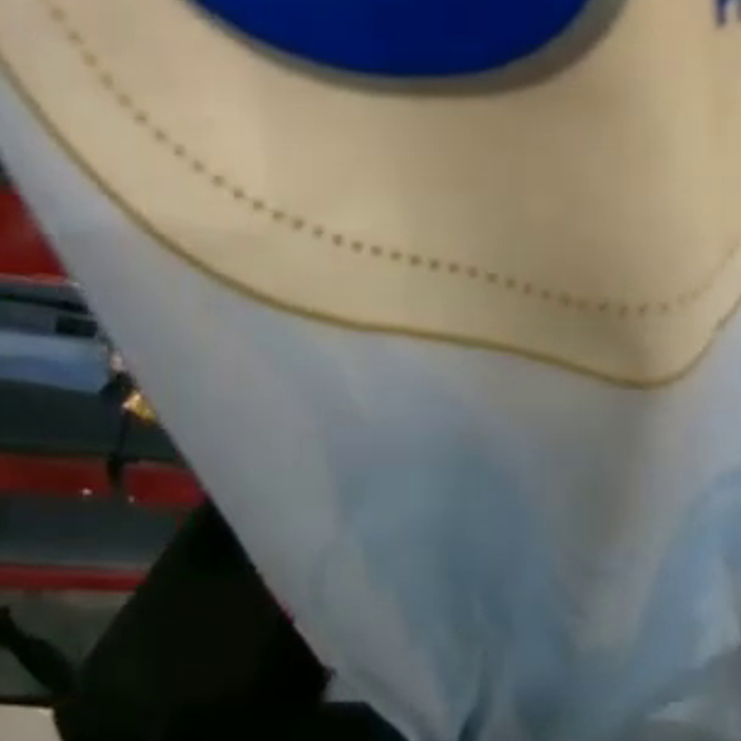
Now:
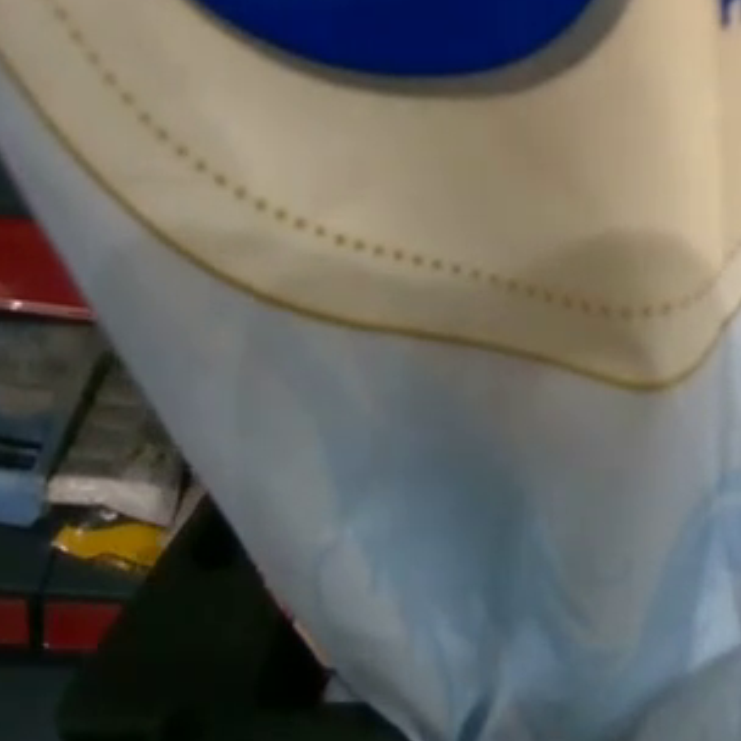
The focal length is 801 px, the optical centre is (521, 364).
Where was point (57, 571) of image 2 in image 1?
[131, 433]
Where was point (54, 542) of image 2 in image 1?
[126, 406]
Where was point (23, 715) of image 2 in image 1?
[126, 522]
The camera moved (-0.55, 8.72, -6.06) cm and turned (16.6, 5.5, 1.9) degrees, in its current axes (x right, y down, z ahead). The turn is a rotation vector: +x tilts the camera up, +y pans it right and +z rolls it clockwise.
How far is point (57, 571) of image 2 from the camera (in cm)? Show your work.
In image 1: (131, 433)
Lens distortion: small
With the camera's turn undone = (131, 433) rotated by (-16.6, -5.5, -1.9) degrees = (3, 708)
Parallax in y = 708 - 571 = 137 px
Pixels from centre = 708 - 364 = 344 px
Depth = (focal length * move down - pixels from centre * move ahead) / parallax = (801 * 8.72 - 344 * (-6.06)) / 137 = (6984.72 - (-2084.64)) / 137 = 9069.36 / 137 = 66.2 cm
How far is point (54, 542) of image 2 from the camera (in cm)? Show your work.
In image 1: (126, 406)
Lens distortion: small
With the camera's turn undone = (126, 406) rotated by (-16.6, -5.5, -1.9) degrees = (1, 676)
Parallax in y = 676 - 542 = 134 px
Pixels from centre = 676 - 364 = 312 px
Depth = (focal length * move down - pixels from centre * move ahead) / parallax = (801 * 8.72 - 312 * (-6.06)) / 134 = (6984.72 - (-1890.72)) / 134 = 8875.44 / 134 = 66.2 cm
